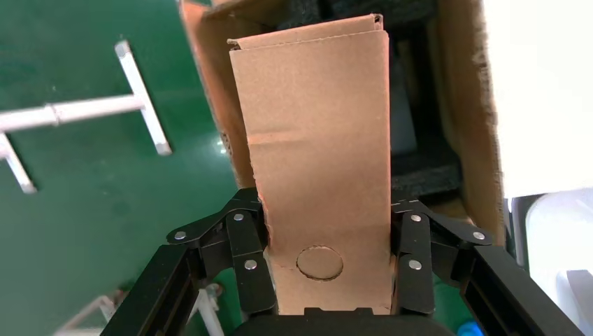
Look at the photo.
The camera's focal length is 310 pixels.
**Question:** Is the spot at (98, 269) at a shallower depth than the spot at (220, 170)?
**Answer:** No

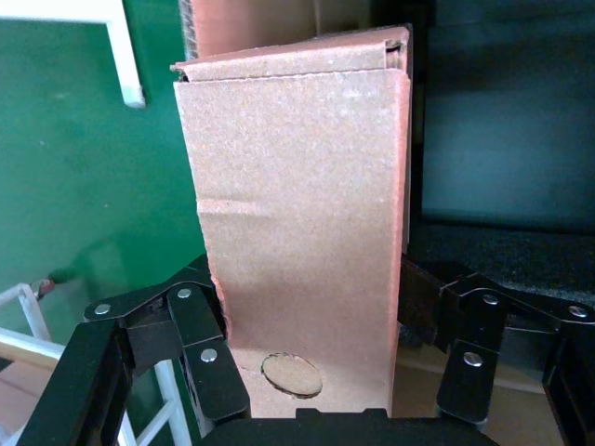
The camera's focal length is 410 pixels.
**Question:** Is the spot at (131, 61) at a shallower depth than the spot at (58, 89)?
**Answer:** Yes

